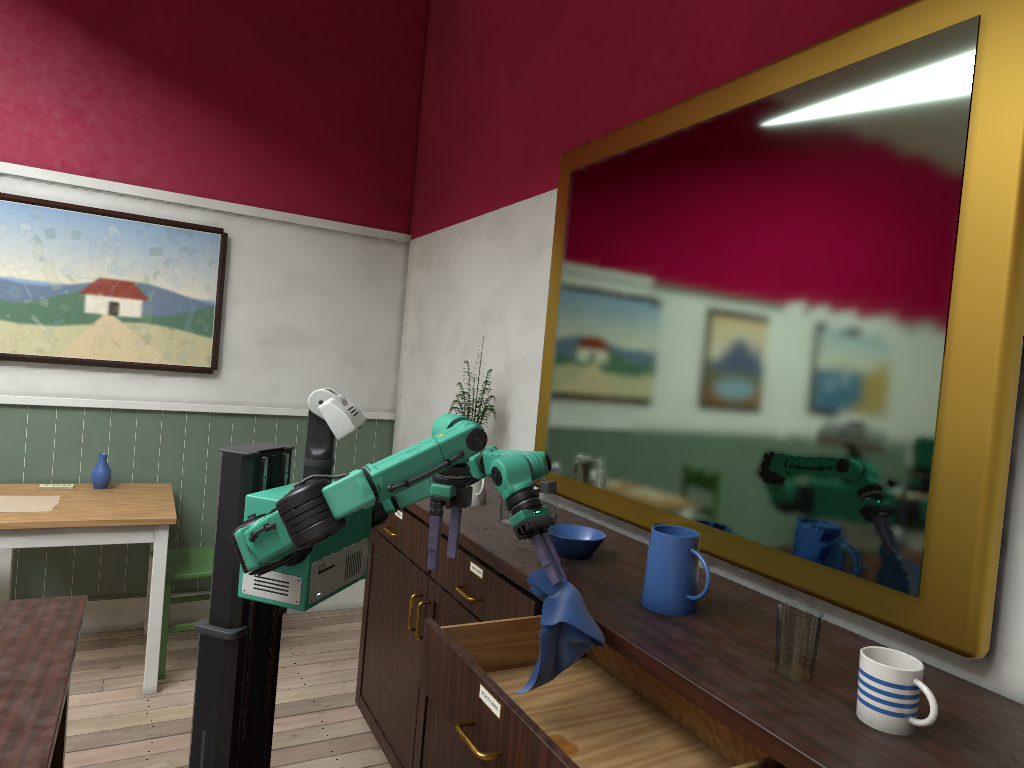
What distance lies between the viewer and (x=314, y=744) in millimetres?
2529

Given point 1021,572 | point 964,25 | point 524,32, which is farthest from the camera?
point 524,32

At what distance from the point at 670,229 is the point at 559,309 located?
572mm

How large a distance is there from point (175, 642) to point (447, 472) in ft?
9.15

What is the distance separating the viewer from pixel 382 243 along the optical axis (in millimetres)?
3857

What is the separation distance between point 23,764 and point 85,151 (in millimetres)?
2921

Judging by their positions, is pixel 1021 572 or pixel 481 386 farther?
pixel 481 386

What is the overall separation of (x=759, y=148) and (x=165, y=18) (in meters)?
3.08

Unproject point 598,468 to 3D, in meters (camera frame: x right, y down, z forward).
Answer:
(0.265, 0.259, 2.069)

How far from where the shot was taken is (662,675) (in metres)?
1.14

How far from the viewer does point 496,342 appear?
2873mm

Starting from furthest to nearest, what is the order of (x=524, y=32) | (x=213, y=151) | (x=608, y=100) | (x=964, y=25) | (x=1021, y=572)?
1. (x=213, y=151)
2. (x=524, y=32)
3. (x=608, y=100)
4. (x=964, y=25)
5. (x=1021, y=572)

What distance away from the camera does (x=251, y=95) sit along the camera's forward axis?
137.05 inches

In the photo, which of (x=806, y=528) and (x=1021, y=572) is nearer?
(x=1021, y=572)

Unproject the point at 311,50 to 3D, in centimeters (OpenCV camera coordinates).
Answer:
(-107.0, -178.0, 360.5)

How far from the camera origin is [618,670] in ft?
4.84

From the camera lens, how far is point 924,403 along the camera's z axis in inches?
47.93

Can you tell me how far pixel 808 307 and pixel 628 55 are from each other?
3.894 ft

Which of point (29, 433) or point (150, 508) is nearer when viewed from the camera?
point (150, 508)

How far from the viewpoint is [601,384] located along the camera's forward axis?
2083 millimetres

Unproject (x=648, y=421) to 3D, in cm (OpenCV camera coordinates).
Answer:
(38.0, 10.4, 187.8)

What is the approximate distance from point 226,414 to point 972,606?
3.30 metres

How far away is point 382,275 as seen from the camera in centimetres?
387.0
